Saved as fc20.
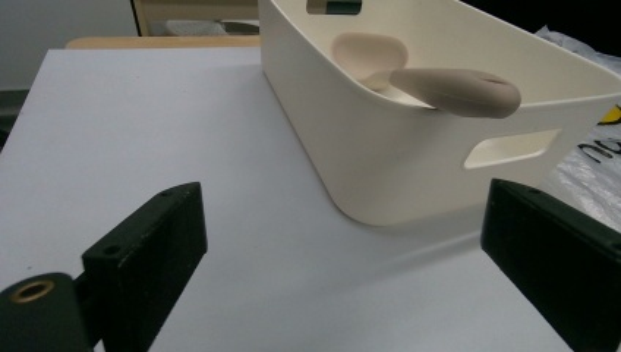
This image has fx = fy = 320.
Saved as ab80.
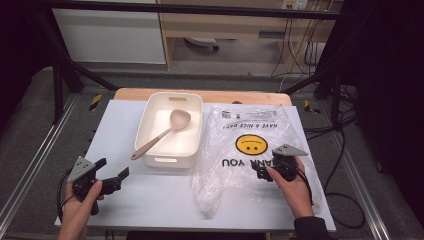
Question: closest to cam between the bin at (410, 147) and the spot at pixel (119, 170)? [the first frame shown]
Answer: The closer one is the bin at (410, 147).

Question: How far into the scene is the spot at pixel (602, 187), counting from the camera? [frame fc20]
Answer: Roughly 10.7 in.

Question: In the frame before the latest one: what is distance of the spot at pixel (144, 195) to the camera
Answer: The spot at pixel (144, 195) sits about 8.2 in away.

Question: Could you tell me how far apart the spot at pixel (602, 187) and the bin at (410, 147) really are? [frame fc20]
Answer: About 9.2 in apart.

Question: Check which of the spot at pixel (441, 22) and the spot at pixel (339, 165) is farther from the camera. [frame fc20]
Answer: That would be the spot at pixel (441, 22).

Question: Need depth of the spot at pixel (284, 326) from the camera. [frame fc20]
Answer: Maybe 6.2 in.

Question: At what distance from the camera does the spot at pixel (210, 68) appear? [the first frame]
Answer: That's 13.8 in.

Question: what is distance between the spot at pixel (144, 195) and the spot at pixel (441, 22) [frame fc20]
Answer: Looks like 13.2 in.

